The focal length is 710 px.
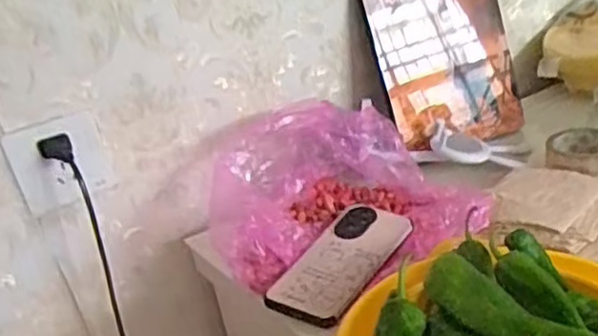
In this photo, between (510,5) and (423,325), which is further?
(510,5)

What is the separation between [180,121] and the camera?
32.14 inches

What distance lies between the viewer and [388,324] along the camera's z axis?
495 millimetres

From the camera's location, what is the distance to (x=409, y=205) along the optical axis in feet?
2.518

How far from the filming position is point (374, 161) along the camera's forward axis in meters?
0.793

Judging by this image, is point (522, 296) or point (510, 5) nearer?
point (522, 296)

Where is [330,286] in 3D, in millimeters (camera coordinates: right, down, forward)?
(29, 109, 650)

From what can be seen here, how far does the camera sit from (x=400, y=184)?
30.14 inches

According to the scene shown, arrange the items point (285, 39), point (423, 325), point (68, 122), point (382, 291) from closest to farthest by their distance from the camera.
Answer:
point (423, 325) < point (382, 291) < point (68, 122) < point (285, 39)

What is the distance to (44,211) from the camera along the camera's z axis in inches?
29.94

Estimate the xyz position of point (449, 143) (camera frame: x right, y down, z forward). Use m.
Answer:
(0.177, -0.029, 0.826)

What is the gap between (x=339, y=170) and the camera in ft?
2.695

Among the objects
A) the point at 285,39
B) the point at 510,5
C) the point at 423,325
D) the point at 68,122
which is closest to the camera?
the point at 423,325

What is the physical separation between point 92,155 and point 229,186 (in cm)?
14.0

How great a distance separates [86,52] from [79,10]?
0.038m

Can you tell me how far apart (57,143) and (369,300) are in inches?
13.96

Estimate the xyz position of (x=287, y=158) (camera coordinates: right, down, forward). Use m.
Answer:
(-0.010, -0.009, 0.808)

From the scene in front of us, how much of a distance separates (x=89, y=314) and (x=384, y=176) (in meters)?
0.356

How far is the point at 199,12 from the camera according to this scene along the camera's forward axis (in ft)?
2.571

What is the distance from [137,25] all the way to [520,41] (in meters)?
0.561

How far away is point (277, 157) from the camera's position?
0.812m

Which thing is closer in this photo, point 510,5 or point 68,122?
point 68,122

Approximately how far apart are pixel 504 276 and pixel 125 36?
451 millimetres
